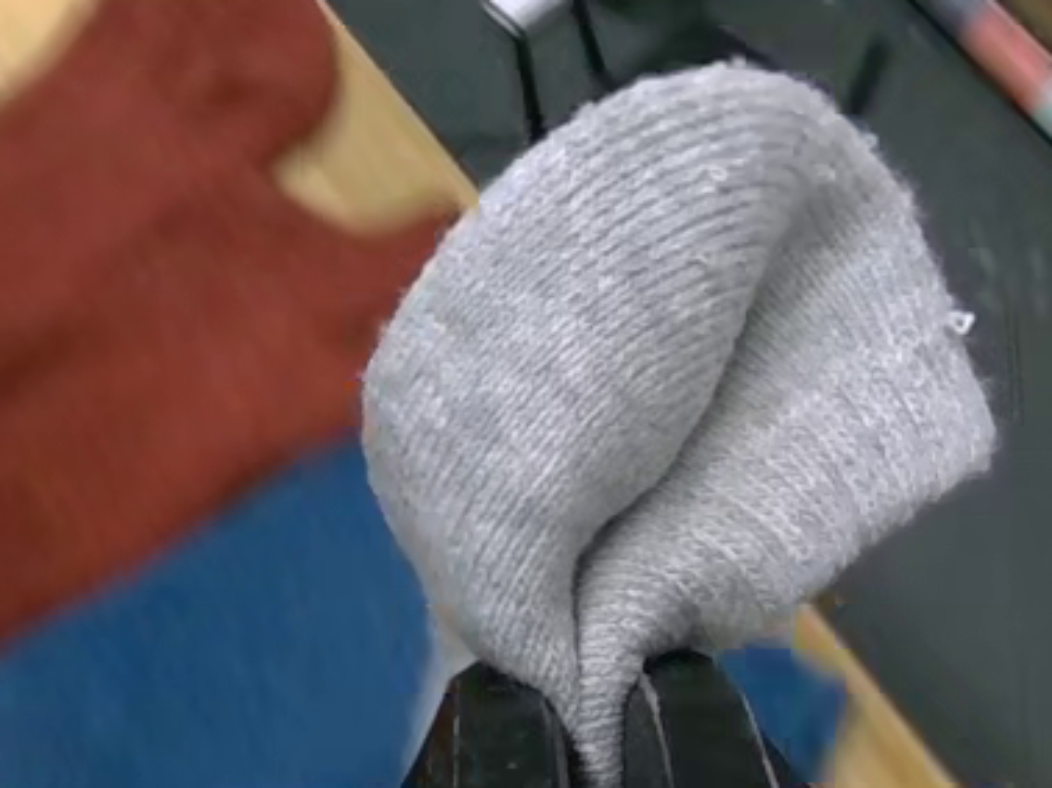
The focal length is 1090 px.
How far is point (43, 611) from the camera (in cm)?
28.6
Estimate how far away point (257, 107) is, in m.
0.341
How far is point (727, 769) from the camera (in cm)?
7.3
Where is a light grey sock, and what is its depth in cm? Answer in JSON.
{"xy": [688, 380], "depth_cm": 8.5}
